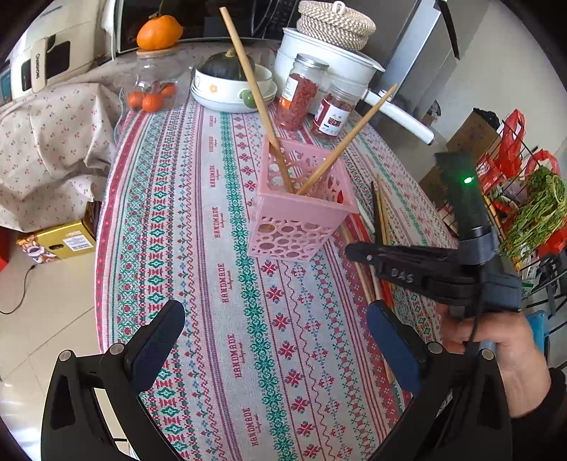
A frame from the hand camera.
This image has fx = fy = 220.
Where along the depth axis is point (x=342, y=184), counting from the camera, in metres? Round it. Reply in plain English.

Seen from the camera, point (x=342, y=184) lies at a depth of 0.18 metres.

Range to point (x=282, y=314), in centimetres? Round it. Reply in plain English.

The estimated depth of point (x=282, y=314) from the camera is 20 centimetres.

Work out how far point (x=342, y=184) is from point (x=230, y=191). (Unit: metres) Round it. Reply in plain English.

Point (x=230, y=191) lies at a distance from point (x=342, y=184) of about 0.14 metres.

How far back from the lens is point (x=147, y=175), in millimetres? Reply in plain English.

Point (x=147, y=175) lies at roughly 239 millimetres from the camera.

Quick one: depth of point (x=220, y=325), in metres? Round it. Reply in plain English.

Seen from the camera, point (x=220, y=325) lies at a depth of 0.18 metres.

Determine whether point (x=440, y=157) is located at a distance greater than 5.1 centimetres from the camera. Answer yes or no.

yes

